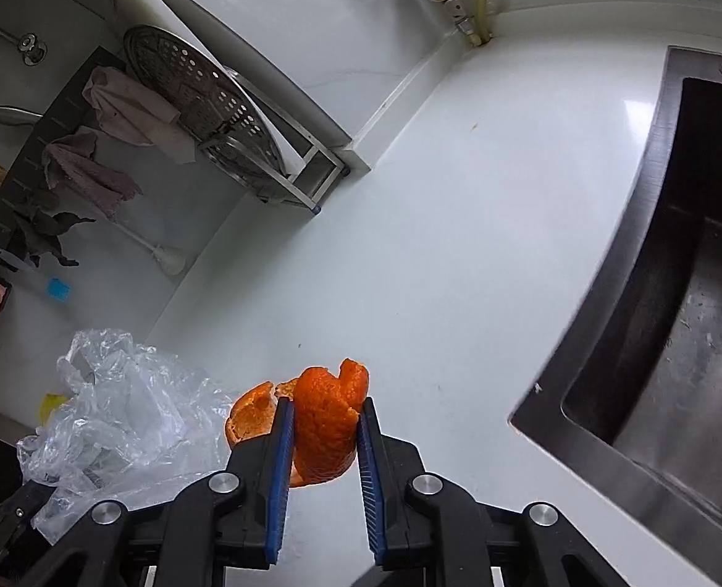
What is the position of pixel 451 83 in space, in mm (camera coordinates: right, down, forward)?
(135, -300, 474)

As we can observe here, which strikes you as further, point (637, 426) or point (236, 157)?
point (236, 157)

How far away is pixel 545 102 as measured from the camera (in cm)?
33.2

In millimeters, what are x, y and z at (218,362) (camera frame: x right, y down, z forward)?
(-190, 91, 476)

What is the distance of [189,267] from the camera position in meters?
0.646

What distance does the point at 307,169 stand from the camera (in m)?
0.499

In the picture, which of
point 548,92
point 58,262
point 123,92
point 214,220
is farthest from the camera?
point 214,220

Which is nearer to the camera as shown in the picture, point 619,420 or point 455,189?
point 619,420

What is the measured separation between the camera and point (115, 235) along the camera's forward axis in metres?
0.556

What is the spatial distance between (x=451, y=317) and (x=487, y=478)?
4.81 inches

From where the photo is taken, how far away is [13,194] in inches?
15.48

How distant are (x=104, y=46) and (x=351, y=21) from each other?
0.399 meters

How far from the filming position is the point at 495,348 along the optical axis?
24.3cm

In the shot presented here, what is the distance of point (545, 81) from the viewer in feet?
1.145

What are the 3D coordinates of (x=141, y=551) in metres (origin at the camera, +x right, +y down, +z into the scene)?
(-0.044, 0.052, 0.054)

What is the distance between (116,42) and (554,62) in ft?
2.084

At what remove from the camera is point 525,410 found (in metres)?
0.206

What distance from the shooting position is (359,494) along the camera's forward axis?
244 mm

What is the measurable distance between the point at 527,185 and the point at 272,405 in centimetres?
28.0

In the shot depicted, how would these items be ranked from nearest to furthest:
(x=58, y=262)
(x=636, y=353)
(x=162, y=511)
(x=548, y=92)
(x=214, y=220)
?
(x=162, y=511) < (x=636, y=353) < (x=548, y=92) < (x=58, y=262) < (x=214, y=220)

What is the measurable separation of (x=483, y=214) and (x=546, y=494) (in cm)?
22.7

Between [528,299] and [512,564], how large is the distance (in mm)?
207

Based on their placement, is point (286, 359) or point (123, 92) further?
point (123, 92)
